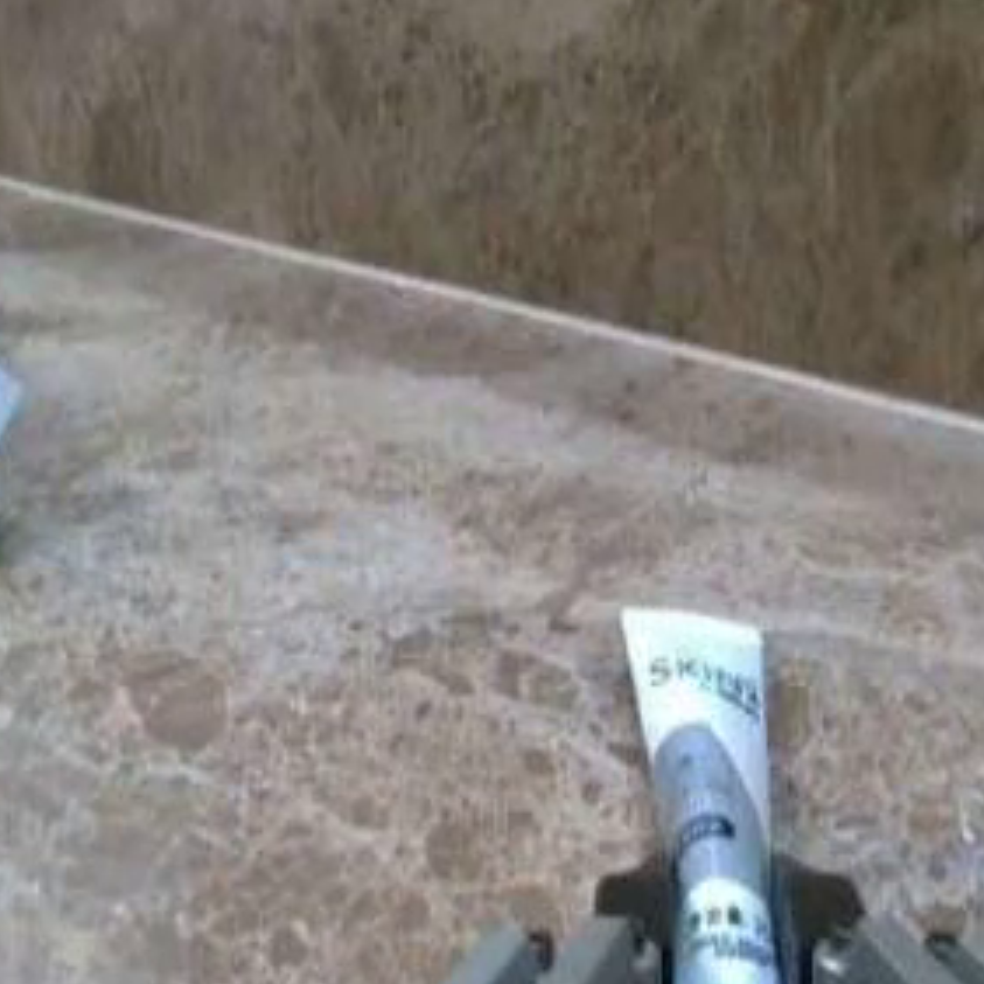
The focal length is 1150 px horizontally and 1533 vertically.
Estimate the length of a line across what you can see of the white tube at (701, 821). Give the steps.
True span ≈ 2.1 cm
Edge pixels: (662, 827), (770, 813)
Span in pixels = √((770 − 662)² + (827 − 813)²) = 109 px
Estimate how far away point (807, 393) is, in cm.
37.1
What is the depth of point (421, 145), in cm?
41.2
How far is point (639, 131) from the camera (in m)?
0.373
